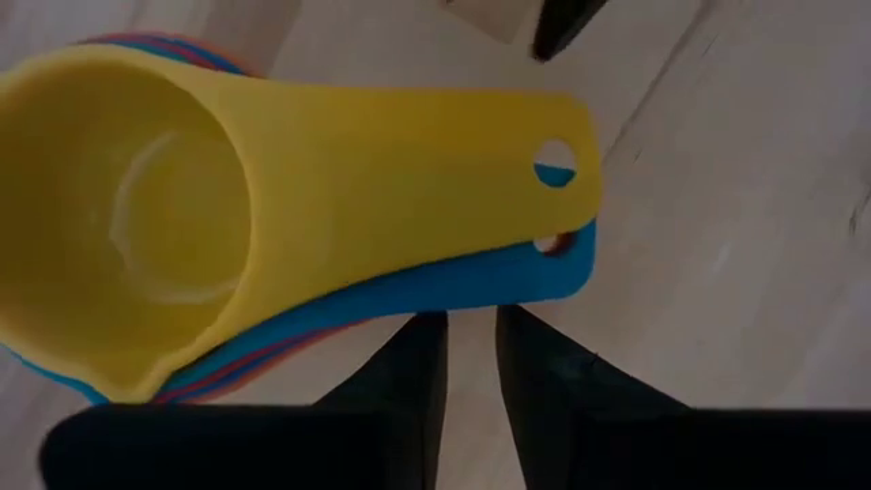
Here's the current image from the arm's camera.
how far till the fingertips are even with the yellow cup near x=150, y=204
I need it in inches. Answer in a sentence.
In the pointing direction, the distance still to close between the jaws and the yellow cup near x=150, y=204 is 0.3 in.
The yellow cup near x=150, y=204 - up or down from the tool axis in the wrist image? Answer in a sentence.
In image space, the end effector points at the yellow cup near x=150, y=204 after moving up.
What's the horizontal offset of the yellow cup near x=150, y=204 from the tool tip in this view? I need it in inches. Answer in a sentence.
Lining my fingers up with the yellow cup near x=150, y=204 takes a sideways move of 3.2 in left.
